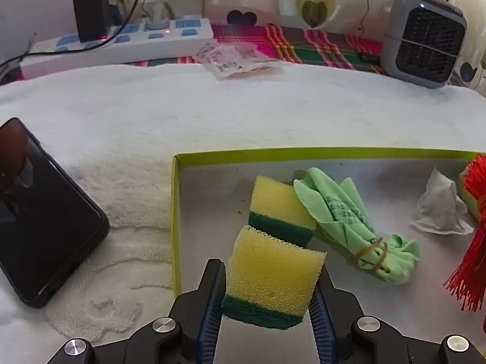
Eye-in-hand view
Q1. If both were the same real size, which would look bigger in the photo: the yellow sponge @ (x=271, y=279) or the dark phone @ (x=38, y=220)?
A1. The yellow sponge.

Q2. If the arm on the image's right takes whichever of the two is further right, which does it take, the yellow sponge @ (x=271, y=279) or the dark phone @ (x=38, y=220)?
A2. The yellow sponge.

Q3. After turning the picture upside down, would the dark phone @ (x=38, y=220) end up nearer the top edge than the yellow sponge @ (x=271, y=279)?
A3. No.

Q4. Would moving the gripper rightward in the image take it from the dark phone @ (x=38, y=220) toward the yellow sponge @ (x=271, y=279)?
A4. Yes.

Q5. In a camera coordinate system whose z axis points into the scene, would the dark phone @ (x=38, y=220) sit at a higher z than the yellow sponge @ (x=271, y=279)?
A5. Yes.

